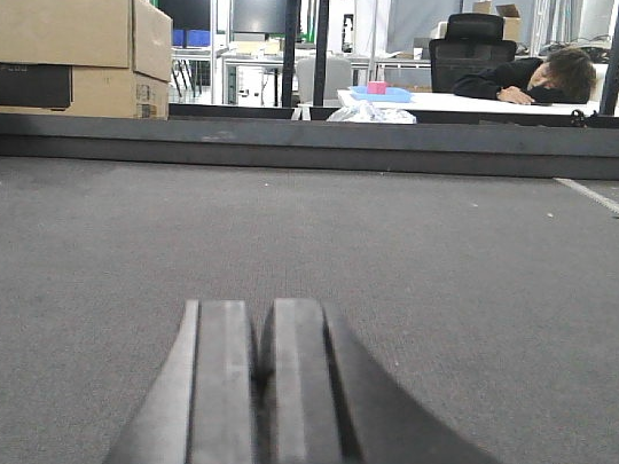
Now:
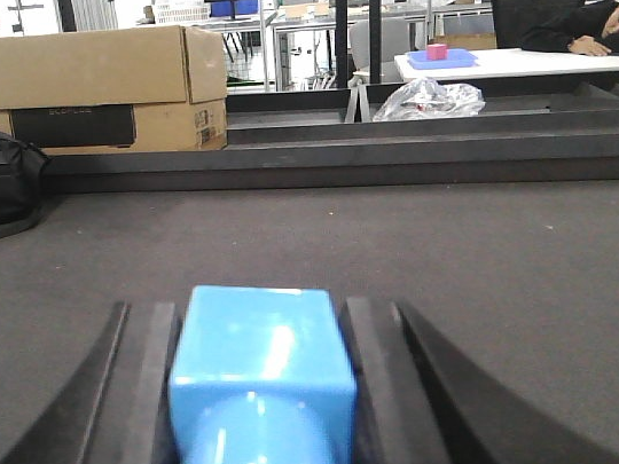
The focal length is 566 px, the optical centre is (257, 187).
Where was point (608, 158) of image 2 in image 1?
[530, 156]
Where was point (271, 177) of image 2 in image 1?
[209, 152]
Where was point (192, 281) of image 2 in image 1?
[116, 224]
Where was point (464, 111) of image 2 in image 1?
hidden
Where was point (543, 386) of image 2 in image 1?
[463, 311]
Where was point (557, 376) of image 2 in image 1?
[477, 305]
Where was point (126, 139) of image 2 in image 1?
[62, 102]
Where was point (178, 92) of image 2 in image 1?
[121, 57]
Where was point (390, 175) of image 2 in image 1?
[326, 159]
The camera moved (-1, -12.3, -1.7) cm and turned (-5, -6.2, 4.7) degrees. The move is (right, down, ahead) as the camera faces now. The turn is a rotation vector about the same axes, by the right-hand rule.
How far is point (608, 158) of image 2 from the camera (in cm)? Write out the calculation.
Same point in image 1: (530, 156)
Lens distortion: small
Without the rotation = (530, 156) rotated by (5, 6.2, -4.7) degrees = (608, 76)
Shift in y = 76 - 158 = -82 px
Pixels from centre = 76 - 187 = -111 px
Depth = (focal length * move down - pixels from centre * move ahead) / shift = (566 * (-12.3) - (-111) * (-1.7)) / (-82) = (-6961.8 - 188.7) / (-82) = -7150.5 / (-82) = 87.2 cm
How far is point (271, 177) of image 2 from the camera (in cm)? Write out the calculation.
Same point in image 1: (209, 152)
Lens distortion: small
Without the rotation = (209, 152) rotated by (5, 6.2, -4.7) degrees = (265, 104)
Shift in y = 104 - 177 = -73 px
Pixels from centre = 104 - 187 = -83 px
Depth = (focal length * move down - pixels from centre * move ahead) / shift = (566 * (-12.3) - (-83) * (-1.7)) / (-73) = (-6961.8 - 141.1) / (-73) = -7102.9 / (-73) = 97.3 cm
